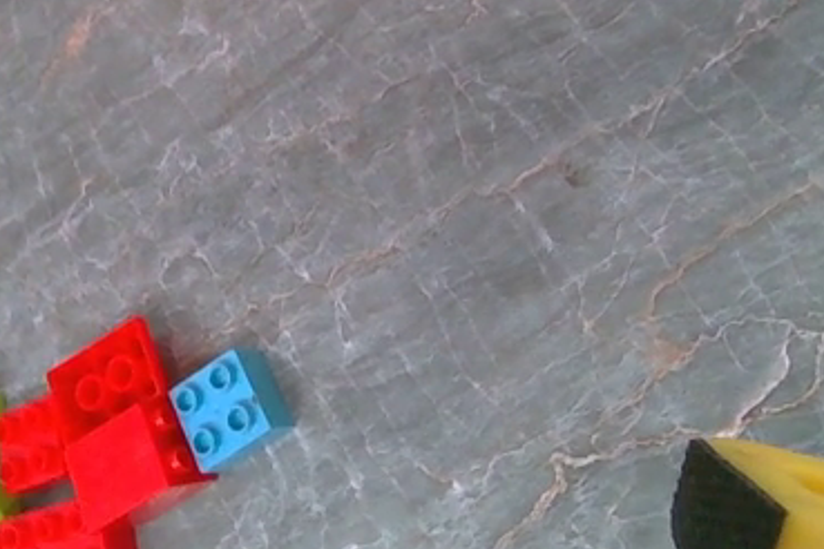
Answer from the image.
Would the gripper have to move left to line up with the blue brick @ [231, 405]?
yep
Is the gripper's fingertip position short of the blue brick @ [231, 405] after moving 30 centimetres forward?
nope
